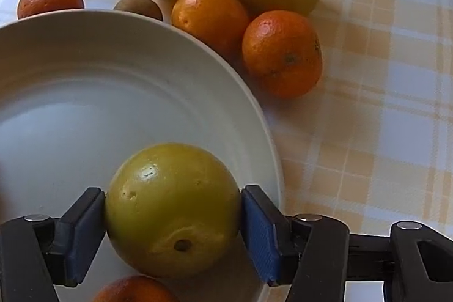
To drag a selection box from the center of the small brown fruit at (x=138, y=8) to the center of the yellow-green round fruit at (x=170, y=201) in top-origin pixel coordinates, would the y displacement be positive or negative?
1) negative
2) positive

2)

If you convert top-origin pixel y to y-up coordinates using y' = height - y, which has the smaller y', the small brown fruit at (x=138, y=8) or the yellow-green round fruit at (x=170, y=201)?
1) the small brown fruit
2) the yellow-green round fruit

2)

